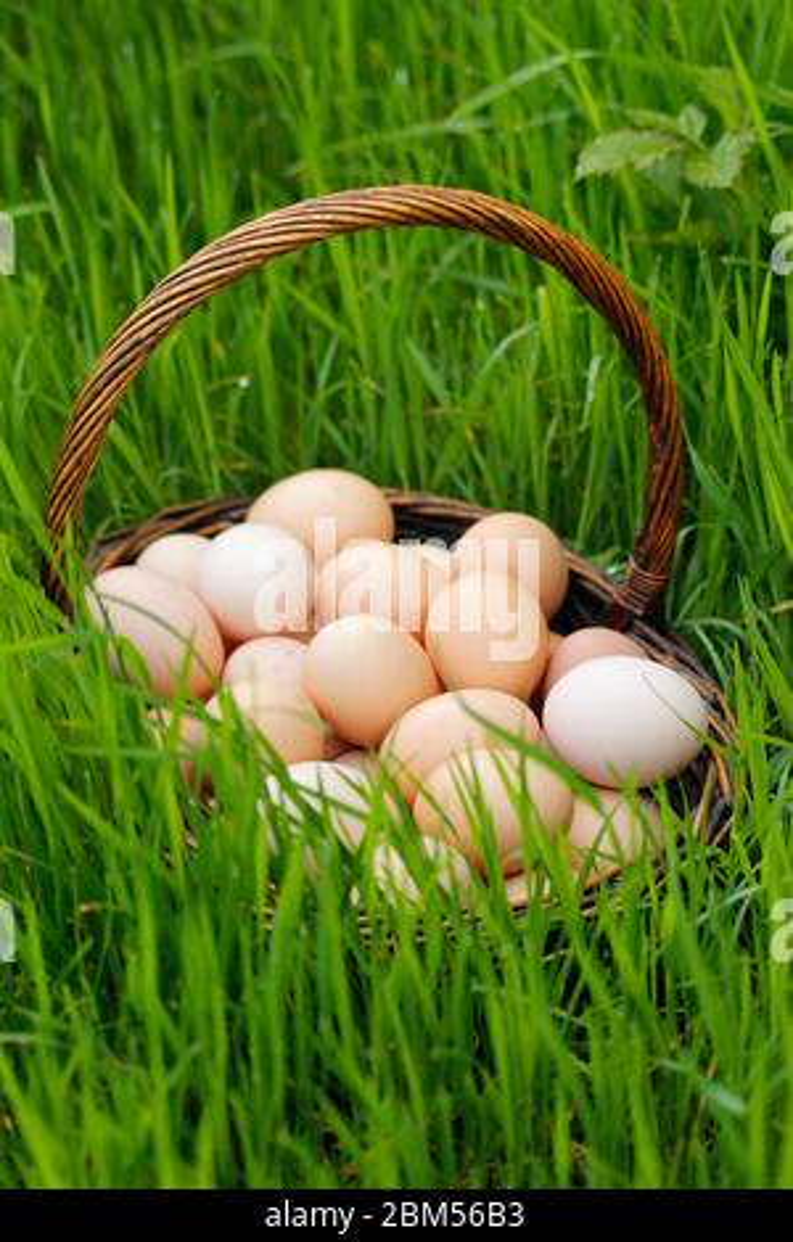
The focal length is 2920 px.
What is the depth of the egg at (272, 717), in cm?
103.7
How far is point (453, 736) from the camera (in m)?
1.018
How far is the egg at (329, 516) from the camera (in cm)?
113.3
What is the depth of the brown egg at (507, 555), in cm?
111.2
